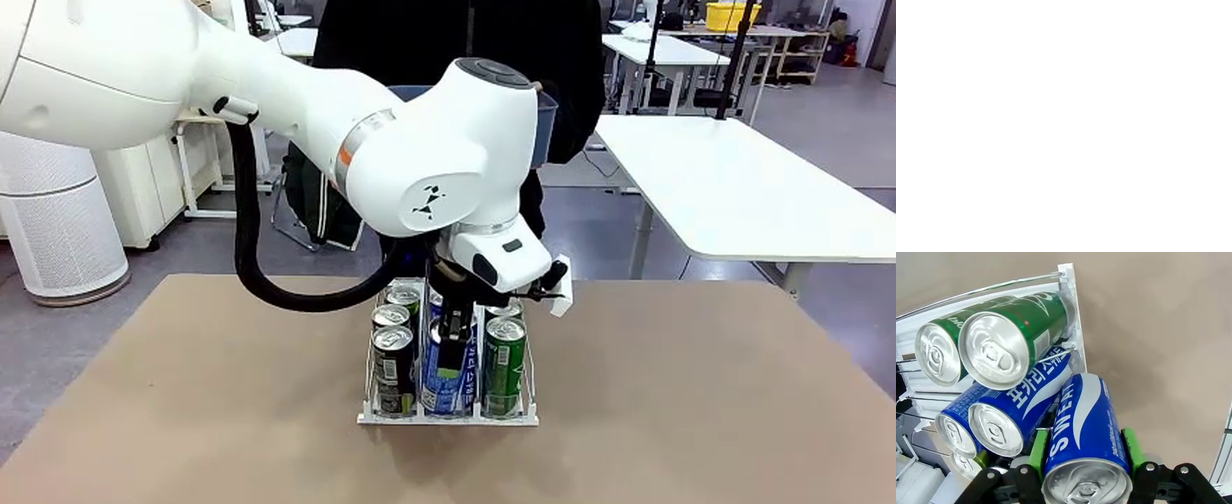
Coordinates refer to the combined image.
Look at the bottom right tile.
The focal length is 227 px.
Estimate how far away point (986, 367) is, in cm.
13.9
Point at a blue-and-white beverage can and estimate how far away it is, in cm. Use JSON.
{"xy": [1083, 437], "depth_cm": 11.9}
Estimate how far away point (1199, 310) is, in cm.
23.6
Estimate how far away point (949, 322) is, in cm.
14.0
